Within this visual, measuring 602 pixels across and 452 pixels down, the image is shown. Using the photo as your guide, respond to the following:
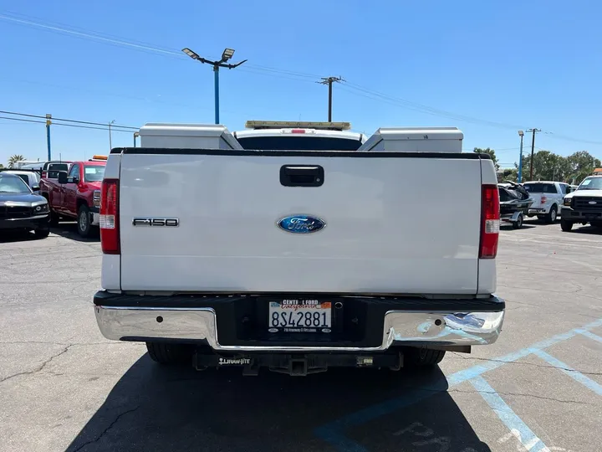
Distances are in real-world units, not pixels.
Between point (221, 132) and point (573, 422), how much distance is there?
3.27 m

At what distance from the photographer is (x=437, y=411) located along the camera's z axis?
3457mm

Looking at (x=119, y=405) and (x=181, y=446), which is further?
(x=119, y=405)

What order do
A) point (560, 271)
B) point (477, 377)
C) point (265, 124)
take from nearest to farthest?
1. point (477, 377)
2. point (265, 124)
3. point (560, 271)

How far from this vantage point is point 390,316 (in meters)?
2.81

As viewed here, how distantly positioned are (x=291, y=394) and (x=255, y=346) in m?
1.05

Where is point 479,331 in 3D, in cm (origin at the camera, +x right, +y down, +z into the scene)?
(107, 63, 286)

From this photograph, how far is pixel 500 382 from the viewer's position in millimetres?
3982

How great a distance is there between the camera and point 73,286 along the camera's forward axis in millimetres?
7238

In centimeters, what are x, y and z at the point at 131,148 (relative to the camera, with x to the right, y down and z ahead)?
(-101, -46, 283)

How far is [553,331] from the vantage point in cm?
544

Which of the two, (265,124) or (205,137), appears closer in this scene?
(205,137)

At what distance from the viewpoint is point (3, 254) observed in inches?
399

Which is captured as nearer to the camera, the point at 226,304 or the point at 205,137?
the point at 226,304

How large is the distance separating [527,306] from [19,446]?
19.9ft

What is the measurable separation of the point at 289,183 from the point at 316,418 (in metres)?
1.69

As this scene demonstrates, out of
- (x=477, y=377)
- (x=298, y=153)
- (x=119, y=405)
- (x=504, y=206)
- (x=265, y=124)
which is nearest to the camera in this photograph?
(x=298, y=153)

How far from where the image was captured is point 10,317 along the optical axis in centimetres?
559

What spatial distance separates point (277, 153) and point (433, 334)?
56.0 inches

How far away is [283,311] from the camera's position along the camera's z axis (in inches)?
116

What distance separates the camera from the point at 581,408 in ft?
11.6

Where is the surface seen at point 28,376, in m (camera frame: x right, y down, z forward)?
(-2.26, 1.24, 3.95)

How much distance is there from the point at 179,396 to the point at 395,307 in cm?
188
